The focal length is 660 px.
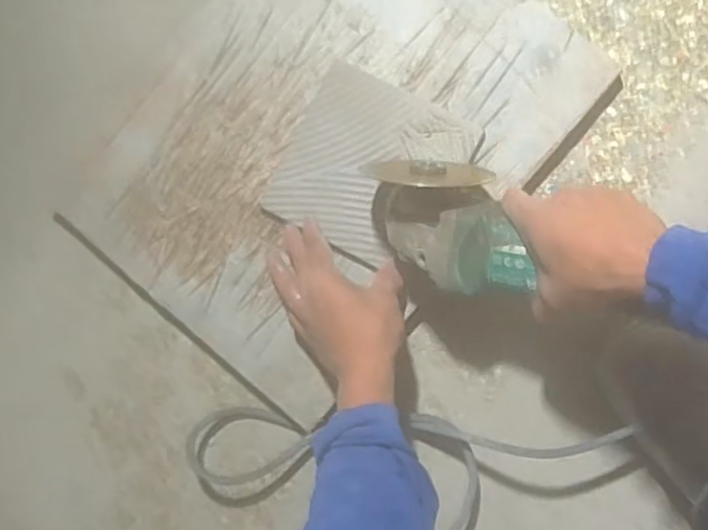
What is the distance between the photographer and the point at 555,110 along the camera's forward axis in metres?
0.558

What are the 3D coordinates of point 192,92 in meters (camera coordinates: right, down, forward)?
(-0.146, -0.160, 0.635)

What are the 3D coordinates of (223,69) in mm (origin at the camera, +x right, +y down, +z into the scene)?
(-117, -181, 629)

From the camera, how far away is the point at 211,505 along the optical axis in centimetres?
63.0

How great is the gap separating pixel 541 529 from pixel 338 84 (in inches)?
17.12

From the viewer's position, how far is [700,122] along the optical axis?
0.552 m

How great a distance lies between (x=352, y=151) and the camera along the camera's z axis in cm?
59.4

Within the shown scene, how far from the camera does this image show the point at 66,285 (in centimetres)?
67.6

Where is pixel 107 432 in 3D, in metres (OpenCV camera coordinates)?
(-0.229, 0.158, 0.660)

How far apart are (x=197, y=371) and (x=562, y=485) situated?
1.141 feet

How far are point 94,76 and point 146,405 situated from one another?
0.320m

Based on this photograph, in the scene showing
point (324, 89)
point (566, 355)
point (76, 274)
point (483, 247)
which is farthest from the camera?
point (76, 274)

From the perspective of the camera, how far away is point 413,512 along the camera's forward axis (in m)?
0.401

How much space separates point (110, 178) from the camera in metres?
0.644

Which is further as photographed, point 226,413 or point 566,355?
point 226,413

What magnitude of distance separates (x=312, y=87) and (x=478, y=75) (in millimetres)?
151

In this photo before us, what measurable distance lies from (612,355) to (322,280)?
0.240 m

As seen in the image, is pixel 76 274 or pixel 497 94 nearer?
pixel 497 94

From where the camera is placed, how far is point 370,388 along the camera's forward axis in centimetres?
47.6

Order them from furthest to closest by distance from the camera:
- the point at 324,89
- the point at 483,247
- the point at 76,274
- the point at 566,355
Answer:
the point at 76,274
the point at 324,89
the point at 566,355
the point at 483,247

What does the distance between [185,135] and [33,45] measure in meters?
0.195

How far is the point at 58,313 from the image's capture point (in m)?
0.679

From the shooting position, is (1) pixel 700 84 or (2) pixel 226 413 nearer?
(1) pixel 700 84
